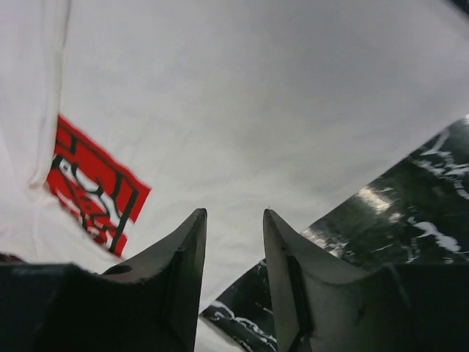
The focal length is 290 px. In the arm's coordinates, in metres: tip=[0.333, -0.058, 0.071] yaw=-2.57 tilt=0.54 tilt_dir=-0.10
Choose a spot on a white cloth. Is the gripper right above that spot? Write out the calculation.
White cloth: pixel (243, 106)
Going straight down, the gripper lands at: (273, 163)
Error right in the picture ~ -0.022 m
Error up in the picture ~ 0.038 m
Picture right, in the arm's axes = (cos(yaw), sin(yaw)) = (cos(-2.57), sin(-2.57)) = (-0.841, -0.541)
Picture up, in the arm's axes = (-sin(yaw), cos(yaw)) = (0.541, -0.841)
Move = error right * picture right + error up * picture up = -0.022 * (-0.841, -0.541) + 0.038 * (0.541, -0.841) = (0.039, -0.020) m
Goal = tip + move = (0.333, -0.058) + (0.039, -0.020) = (0.372, -0.078) m
Distance to move = sqrt(0.039**2 + (-0.020)**2) = 0.044 m
Lined up (within 0.02 m)? 0.044 >= 0.02, so no
